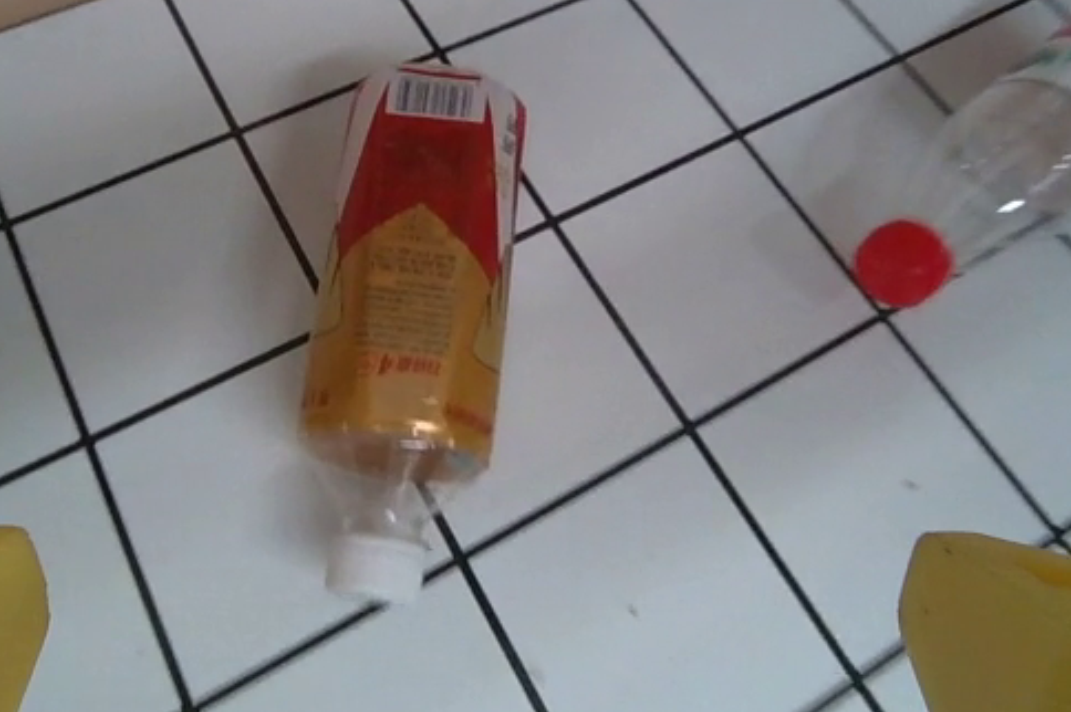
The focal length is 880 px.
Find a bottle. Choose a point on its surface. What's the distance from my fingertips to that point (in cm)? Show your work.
Where the fingertips would meet: pixel (473, 573), depth ≈ 9.4 cm
Bottle: pixel (412, 295), depth ≈ 28.0 cm
Ahead = object depth - fingertip depth = 28.0 - 9.4 = 18.6 cm
Right of the fingertips ≈ -1.7 cm
Down from the fingertips ≈ -2.1 cm
Straight-line distance = sqrt(ahead^2 + right^2 + down^2) = sqrt(18.6^2 + (-1.7)^2 + (-2.1)^2) = 18.8 cm
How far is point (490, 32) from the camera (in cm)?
41.3
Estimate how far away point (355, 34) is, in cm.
40.7
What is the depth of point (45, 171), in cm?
36.4
